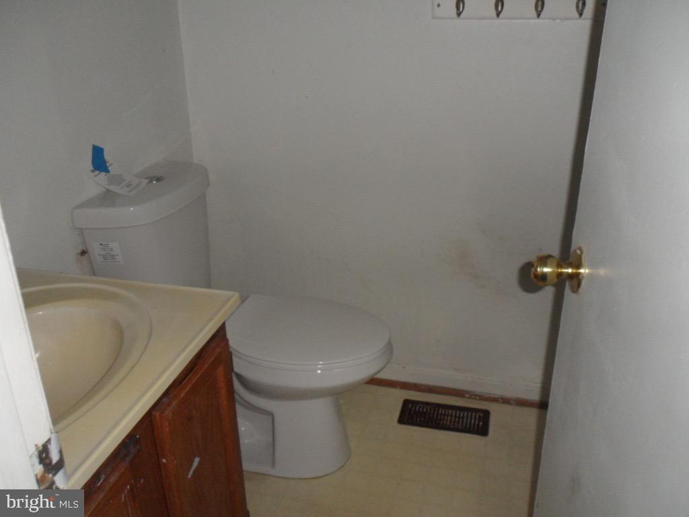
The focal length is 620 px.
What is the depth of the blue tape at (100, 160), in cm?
143.2
